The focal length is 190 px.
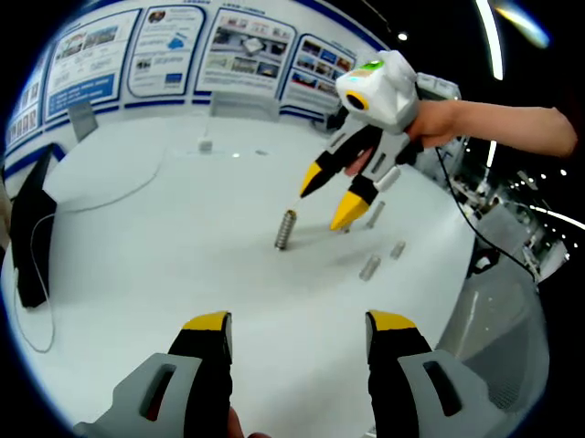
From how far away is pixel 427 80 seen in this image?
1.550 meters

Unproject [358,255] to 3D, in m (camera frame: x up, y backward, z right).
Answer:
(-0.051, -0.287, 0.097)

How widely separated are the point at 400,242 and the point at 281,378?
31.4 centimetres

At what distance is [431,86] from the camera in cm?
152.7

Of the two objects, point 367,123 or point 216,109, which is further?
point 216,109

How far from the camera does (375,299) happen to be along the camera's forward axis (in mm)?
225

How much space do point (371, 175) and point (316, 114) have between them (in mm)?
2617

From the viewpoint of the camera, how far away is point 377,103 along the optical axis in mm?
136

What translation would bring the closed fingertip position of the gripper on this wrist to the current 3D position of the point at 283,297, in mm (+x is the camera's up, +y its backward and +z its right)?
(-21, -80, -16)

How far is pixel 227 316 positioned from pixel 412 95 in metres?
0.228

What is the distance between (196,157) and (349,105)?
37.6 cm

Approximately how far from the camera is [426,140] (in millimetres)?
188

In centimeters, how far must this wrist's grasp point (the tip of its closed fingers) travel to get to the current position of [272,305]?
7.9

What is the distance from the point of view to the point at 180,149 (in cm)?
41.9

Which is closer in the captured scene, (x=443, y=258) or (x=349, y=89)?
(x=349, y=89)

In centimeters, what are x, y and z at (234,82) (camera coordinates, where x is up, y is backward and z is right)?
(148.6, -157.9, -64.8)

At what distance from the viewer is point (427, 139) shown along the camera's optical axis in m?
0.186

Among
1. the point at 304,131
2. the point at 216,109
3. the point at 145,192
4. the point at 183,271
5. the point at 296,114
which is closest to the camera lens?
the point at 183,271

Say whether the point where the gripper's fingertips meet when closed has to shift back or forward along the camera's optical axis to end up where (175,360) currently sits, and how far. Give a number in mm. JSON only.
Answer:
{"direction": "back", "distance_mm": 70}

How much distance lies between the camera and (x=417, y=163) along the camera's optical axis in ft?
6.700

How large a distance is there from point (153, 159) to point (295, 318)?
0.444 metres

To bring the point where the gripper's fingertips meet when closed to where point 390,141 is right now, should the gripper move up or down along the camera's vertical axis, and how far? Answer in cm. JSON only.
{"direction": "up", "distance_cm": 14.2}

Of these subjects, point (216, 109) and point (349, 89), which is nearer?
point (349, 89)

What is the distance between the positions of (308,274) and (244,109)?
1034 mm

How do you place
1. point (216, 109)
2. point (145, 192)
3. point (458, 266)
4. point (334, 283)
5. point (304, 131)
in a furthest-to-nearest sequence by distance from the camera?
point (304, 131) → point (216, 109) → point (458, 266) → point (145, 192) → point (334, 283)

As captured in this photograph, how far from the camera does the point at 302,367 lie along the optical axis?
0.139 m

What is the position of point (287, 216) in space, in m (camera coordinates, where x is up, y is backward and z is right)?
(0.008, -0.223, -0.010)
